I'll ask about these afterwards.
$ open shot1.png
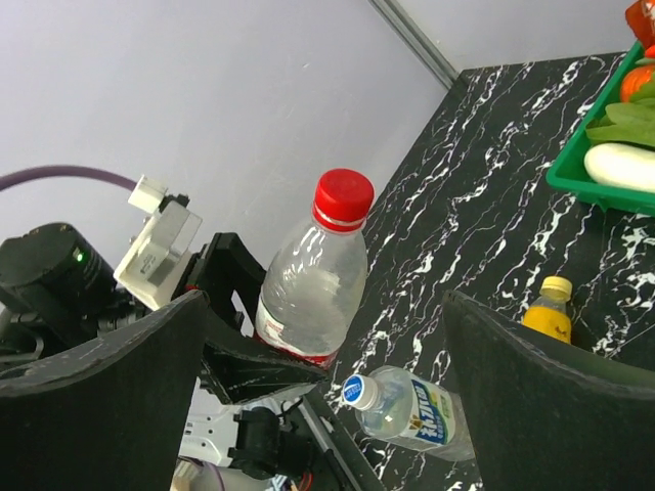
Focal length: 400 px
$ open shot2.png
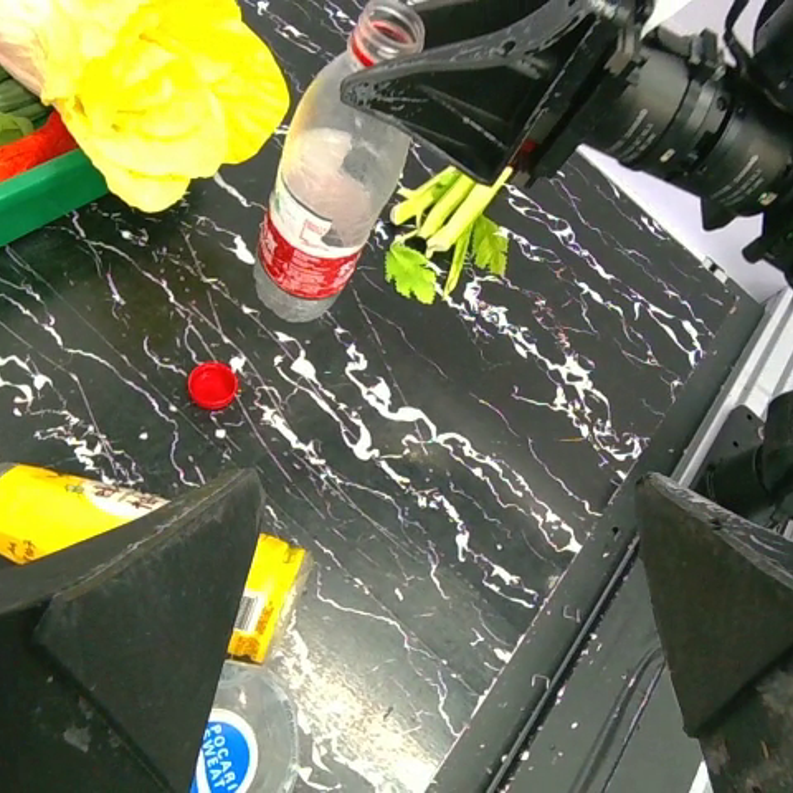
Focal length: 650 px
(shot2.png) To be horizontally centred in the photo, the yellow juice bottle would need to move right.
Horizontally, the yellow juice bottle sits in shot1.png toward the right.
